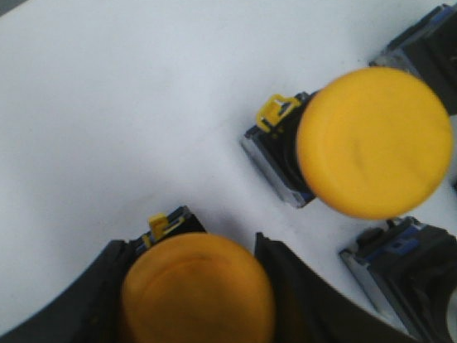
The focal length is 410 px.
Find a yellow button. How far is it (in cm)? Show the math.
Position in the image: (375, 143)
Edge pixels: (341, 77), (407, 210)
Size in pixels = √((407 - 341)² + (210 - 77)²) = 148 px
Physical size ≈ 3.7 cm
Distance = focal length × physical size / size in pixels = 410 × 3.7 / 148 = 10.2 cm
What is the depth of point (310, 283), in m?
0.094
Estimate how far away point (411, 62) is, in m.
0.150
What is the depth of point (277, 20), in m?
0.171
